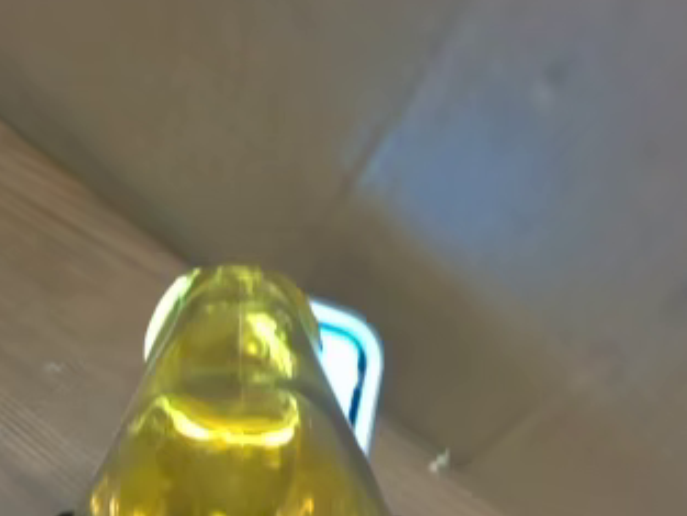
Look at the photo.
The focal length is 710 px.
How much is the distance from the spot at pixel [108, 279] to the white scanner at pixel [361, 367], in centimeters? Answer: roughly 17.9 cm
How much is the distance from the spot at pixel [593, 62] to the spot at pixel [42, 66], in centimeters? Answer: roughly 32.1 cm
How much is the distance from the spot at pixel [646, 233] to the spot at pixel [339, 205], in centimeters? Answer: roughly 14.4 cm
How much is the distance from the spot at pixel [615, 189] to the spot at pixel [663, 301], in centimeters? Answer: roughly 5.6 cm
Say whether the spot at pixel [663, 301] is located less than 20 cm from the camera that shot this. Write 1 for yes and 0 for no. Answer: 0
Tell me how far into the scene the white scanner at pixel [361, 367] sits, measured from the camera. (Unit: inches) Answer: roughly 13.4 in
